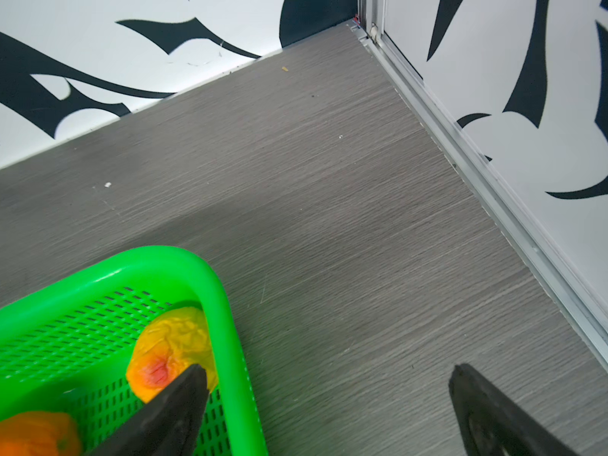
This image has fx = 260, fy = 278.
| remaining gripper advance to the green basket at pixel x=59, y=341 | 3.0 inches |
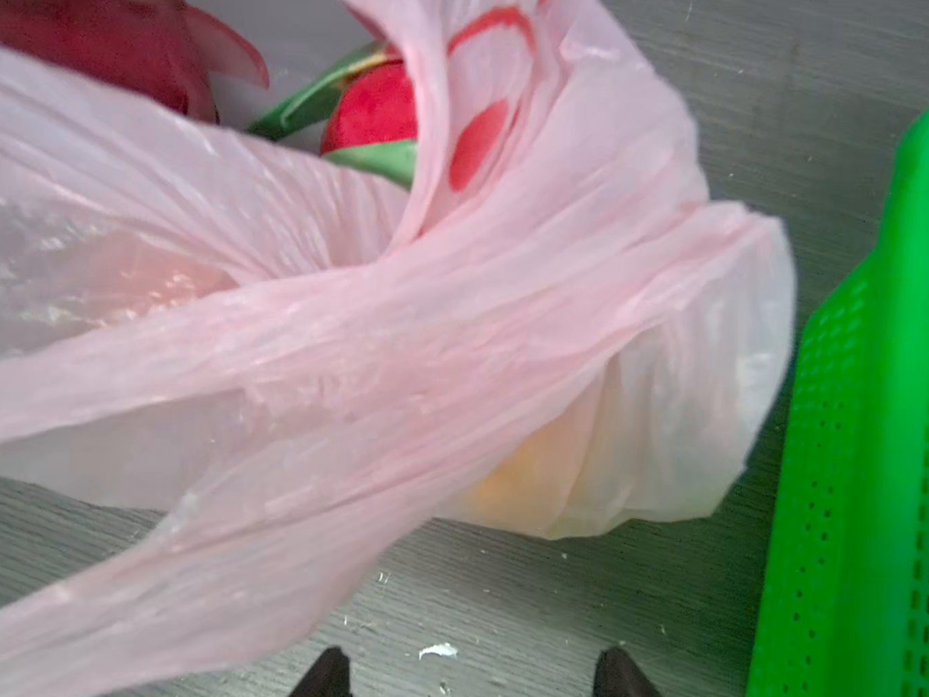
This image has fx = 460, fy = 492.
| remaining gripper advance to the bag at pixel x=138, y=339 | 0.9 inches |
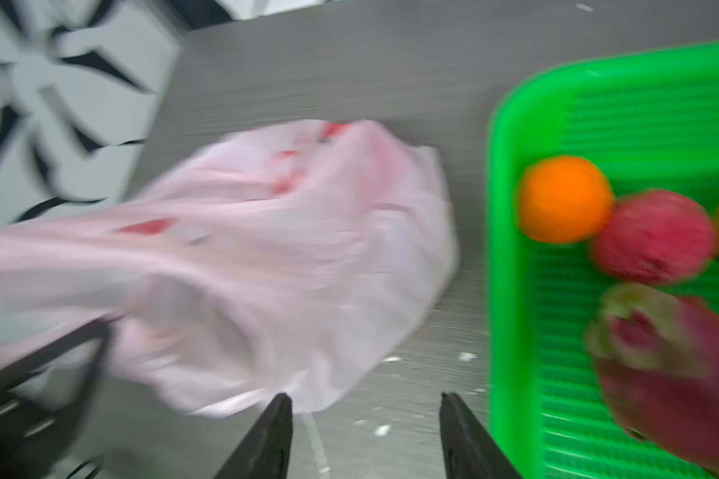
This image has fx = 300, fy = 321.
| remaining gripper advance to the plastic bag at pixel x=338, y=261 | 5.1 inches |
